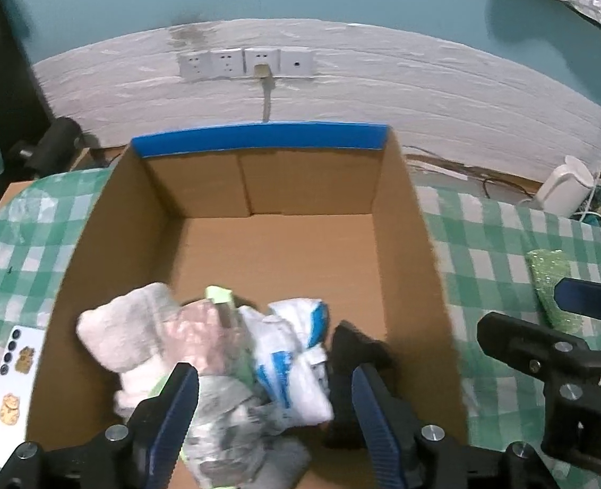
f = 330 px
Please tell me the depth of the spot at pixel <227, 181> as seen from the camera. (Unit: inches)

around 11.6 inches

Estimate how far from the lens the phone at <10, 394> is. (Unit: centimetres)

around 20.1 centimetres

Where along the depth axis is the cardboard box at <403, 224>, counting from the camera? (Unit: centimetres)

around 22.6 centimetres

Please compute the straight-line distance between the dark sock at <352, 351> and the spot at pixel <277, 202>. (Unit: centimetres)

around 16.6 centimetres

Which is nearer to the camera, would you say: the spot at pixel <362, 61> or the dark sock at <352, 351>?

the dark sock at <352, 351>

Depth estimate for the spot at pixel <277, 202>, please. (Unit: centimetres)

around 31.9 centimetres

